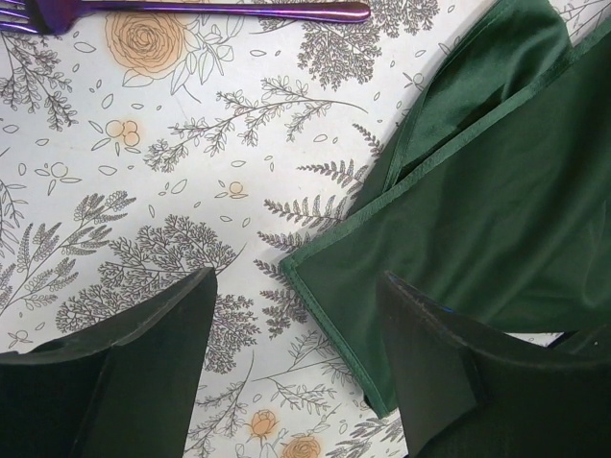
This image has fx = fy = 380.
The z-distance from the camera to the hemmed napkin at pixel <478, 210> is 9.3 in.
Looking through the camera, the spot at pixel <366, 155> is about 9.3 in away.
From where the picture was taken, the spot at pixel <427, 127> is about 9.4 in away.
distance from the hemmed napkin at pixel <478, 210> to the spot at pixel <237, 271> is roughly 6.1 in
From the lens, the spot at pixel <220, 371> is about 9.5 in away.
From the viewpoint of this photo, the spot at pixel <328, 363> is 10.2 in away.
